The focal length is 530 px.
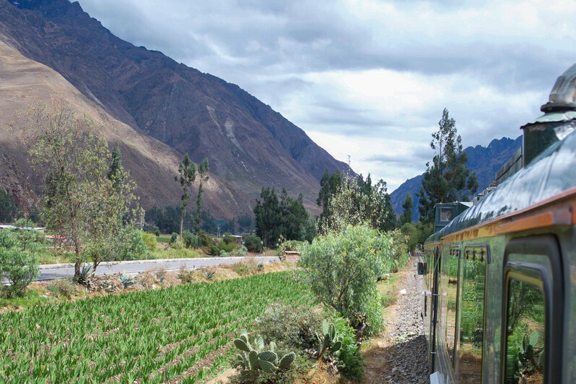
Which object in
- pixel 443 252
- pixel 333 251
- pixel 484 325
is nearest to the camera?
pixel 484 325

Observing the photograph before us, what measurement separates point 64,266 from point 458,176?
1275 inches

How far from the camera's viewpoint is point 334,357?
914 cm

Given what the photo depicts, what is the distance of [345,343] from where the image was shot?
936cm

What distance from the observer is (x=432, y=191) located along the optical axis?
47.5 metres

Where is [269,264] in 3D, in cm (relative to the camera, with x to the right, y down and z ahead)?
(-134, 529, 3812)

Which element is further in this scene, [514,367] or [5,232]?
[5,232]

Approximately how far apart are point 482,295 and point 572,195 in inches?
72.8

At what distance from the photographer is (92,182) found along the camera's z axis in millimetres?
21664

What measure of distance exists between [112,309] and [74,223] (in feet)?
24.7

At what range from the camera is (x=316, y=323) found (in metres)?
9.69

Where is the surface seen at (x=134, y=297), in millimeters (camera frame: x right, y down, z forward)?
(-5050, 3496, 17576)

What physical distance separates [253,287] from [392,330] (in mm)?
8573

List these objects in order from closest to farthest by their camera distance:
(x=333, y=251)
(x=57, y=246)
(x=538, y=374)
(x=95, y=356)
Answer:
(x=538, y=374) → (x=95, y=356) → (x=333, y=251) → (x=57, y=246)

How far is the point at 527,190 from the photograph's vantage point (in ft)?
7.16

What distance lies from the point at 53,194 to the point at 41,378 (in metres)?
14.9

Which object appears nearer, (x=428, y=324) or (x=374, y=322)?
(x=428, y=324)

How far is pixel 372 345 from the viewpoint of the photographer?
12.7 m

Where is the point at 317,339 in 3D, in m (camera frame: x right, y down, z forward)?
(0.54, 2.69, 9.46)

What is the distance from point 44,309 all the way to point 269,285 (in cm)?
1038

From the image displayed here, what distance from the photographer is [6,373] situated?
8405 mm

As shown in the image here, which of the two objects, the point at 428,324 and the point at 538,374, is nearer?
the point at 538,374

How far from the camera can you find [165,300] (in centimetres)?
1718
